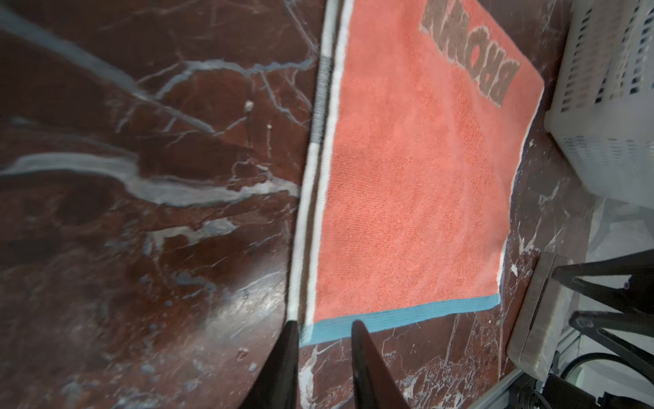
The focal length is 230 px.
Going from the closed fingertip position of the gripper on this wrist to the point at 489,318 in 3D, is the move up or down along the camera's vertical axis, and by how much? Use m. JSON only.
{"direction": "down", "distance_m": 0.081}

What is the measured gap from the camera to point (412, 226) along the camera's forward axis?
17.4 centimetres

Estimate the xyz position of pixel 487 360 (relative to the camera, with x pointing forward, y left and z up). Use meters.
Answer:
(0.293, -0.207, -0.187)

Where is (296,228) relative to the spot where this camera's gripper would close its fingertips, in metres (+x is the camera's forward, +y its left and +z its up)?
(0.037, 0.016, 0.037)

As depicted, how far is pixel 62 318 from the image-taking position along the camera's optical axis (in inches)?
3.41

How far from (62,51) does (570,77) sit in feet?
1.545

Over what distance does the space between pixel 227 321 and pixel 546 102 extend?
0.442 metres

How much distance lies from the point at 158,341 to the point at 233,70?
0.121m

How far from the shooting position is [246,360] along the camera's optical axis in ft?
0.412

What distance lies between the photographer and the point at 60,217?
84 mm

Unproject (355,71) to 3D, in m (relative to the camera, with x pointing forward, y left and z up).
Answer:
(0.135, -0.017, 0.073)

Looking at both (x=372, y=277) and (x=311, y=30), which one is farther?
(x=372, y=277)

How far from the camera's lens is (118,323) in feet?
0.313

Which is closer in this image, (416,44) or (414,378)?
(416,44)

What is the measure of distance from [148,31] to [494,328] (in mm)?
413

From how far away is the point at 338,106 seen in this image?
0.131m

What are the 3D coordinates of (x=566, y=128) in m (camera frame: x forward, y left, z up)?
(0.293, -0.307, 0.089)

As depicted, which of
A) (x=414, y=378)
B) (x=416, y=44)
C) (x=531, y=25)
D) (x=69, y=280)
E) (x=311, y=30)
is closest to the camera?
(x=69, y=280)

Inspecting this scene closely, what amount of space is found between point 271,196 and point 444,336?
0.224 meters

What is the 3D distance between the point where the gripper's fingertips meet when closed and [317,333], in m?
0.054

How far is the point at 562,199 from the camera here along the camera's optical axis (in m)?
0.390

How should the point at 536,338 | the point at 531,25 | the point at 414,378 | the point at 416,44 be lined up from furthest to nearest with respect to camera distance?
1. the point at 536,338
2. the point at 531,25
3. the point at 414,378
4. the point at 416,44

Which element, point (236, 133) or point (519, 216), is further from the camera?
point (519, 216)

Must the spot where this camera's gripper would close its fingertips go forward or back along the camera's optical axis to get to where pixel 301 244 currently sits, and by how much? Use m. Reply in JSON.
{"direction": "forward", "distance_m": 0.038}

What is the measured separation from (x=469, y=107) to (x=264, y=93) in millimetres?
177

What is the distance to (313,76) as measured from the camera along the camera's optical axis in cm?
12.9

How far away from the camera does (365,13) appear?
136mm
